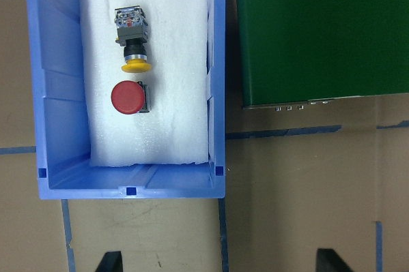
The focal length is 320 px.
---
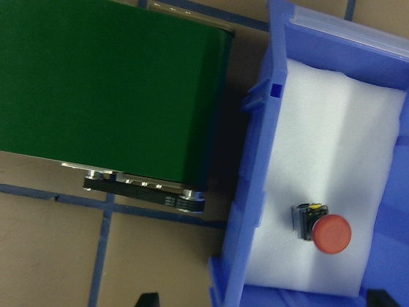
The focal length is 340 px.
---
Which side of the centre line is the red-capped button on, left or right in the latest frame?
right
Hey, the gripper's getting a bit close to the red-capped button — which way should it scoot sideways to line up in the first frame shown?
left
